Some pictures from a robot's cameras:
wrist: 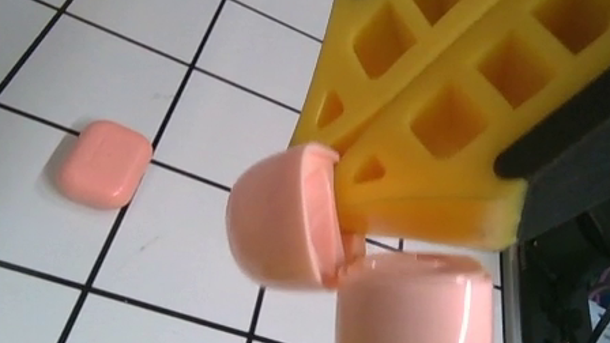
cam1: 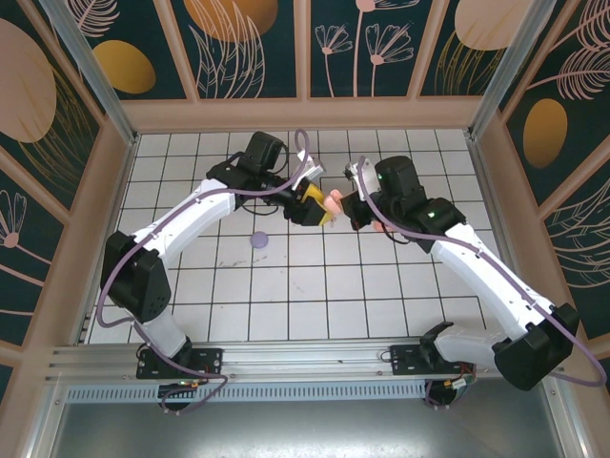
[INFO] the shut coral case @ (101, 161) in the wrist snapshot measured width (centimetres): 4.4
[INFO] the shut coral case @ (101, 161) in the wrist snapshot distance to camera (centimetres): 33.2
